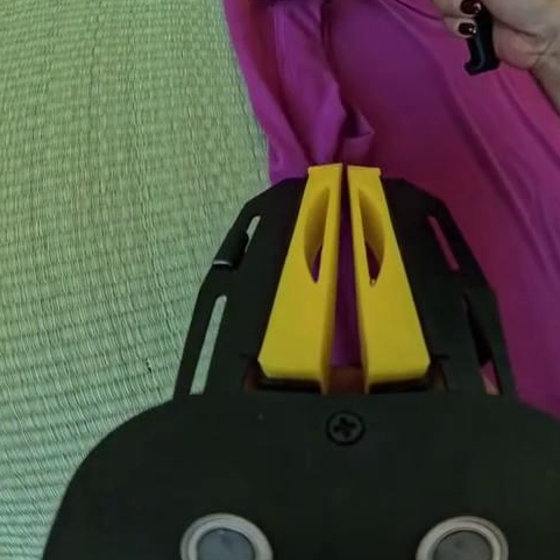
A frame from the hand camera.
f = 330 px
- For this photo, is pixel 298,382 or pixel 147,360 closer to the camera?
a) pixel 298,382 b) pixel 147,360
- a
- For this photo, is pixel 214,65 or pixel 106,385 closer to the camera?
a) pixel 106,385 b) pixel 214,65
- a
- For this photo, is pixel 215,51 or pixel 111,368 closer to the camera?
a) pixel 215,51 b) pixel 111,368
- b
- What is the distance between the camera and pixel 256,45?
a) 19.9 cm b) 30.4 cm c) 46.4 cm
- a
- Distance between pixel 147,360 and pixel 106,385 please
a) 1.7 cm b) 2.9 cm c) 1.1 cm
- b
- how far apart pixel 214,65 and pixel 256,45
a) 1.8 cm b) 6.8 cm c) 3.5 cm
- c
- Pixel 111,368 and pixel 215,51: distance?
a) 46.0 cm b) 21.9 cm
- b
